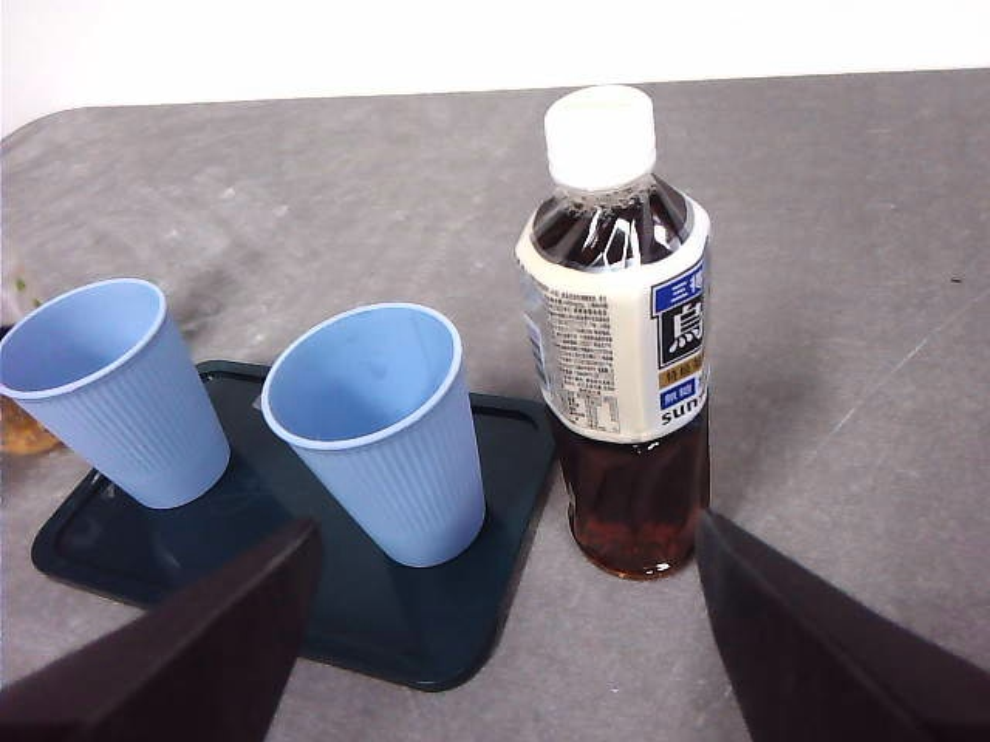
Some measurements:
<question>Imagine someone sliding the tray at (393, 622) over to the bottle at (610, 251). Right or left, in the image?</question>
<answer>right</answer>
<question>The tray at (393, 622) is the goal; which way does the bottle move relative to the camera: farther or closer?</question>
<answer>farther</answer>
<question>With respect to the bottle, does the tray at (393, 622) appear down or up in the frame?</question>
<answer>down</answer>
